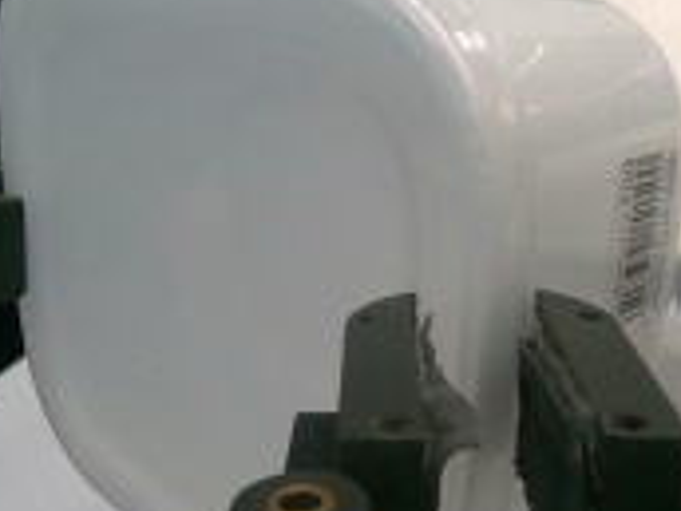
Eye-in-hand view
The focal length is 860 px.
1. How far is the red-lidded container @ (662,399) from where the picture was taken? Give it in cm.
No red-lidded container in view
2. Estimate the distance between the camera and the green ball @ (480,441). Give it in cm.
No green ball visible
